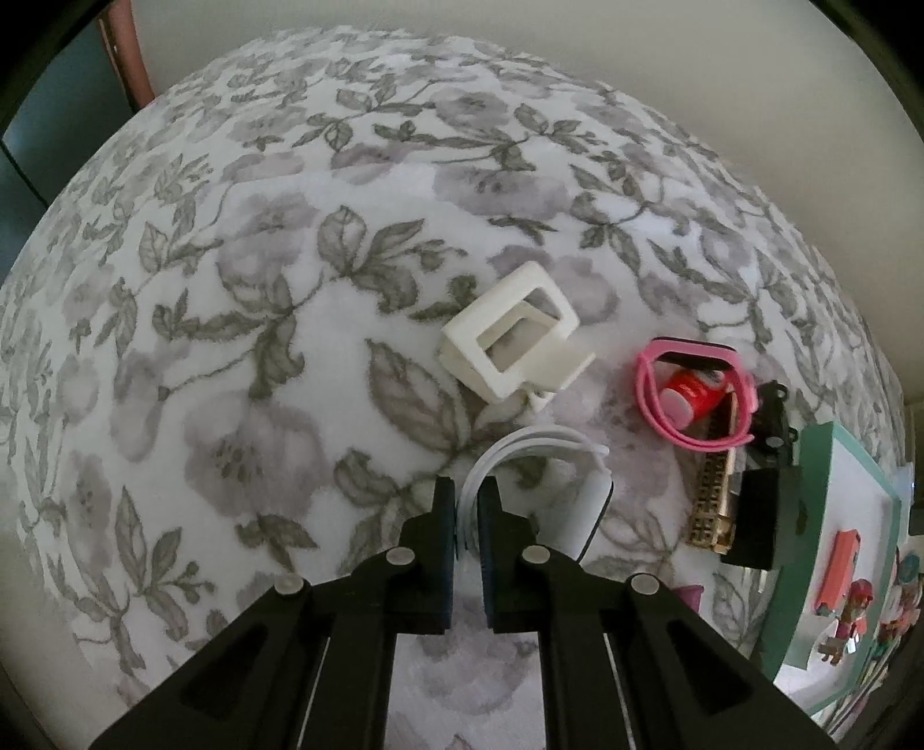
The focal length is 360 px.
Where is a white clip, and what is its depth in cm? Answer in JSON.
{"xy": [547, 366], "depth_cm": 13.2}
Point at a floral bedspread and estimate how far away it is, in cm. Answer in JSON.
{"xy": [229, 402], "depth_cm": 13.6}
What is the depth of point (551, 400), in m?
0.151
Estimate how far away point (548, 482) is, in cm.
14.2
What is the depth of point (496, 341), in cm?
15.6
